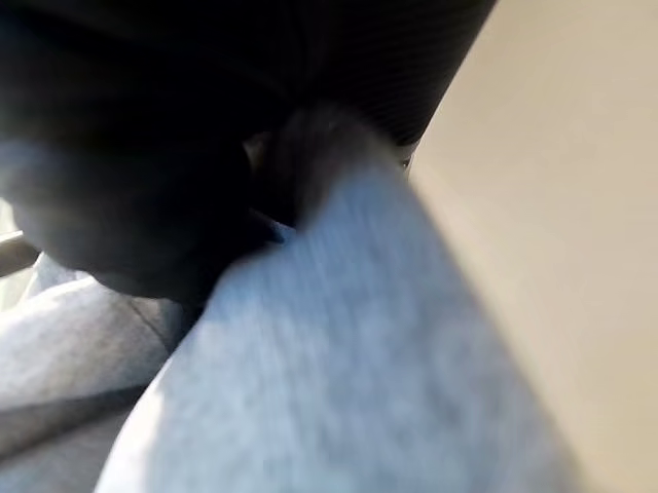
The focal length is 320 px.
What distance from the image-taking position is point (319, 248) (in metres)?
0.071

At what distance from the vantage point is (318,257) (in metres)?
0.069

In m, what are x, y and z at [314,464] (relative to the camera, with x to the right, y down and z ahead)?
(0.000, 0.033, 0.052)

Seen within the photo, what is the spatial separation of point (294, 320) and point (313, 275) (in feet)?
0.034

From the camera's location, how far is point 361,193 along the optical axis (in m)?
0.072

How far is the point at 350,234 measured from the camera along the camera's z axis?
0.070m

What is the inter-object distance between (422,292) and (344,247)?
0.018 metres

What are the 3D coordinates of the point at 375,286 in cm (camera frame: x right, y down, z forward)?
(1.3, 0.5, 6.5)

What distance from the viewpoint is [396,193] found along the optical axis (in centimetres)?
7.1

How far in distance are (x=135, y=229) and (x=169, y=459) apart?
44 millimetres

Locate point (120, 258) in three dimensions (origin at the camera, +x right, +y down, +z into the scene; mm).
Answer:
(-39, -1, 65)

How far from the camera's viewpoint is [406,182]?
0.073 metres

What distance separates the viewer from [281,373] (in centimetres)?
6.0

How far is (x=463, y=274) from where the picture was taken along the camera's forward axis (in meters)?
0.070

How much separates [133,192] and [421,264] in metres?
0.055

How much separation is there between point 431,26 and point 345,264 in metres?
0.045

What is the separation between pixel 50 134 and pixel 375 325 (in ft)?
0.193

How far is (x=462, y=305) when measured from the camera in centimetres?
6.5
